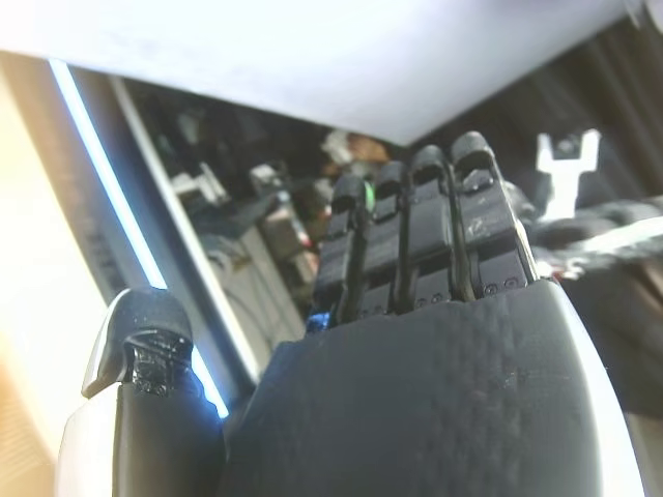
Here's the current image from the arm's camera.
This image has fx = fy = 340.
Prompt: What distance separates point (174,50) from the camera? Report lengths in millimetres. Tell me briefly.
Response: I'd say 252 millimeters.

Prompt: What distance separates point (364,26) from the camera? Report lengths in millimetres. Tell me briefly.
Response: I'd say 336 millimeters.

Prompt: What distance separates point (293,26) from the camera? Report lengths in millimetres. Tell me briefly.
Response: I'd say 290 millimeters.

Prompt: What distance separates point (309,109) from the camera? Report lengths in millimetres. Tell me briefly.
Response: I'd say 436 millimeters.

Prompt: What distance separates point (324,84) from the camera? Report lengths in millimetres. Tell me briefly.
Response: I'd say 400 millimeters.

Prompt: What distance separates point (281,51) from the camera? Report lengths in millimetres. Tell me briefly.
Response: I'd say 312 millimeters.

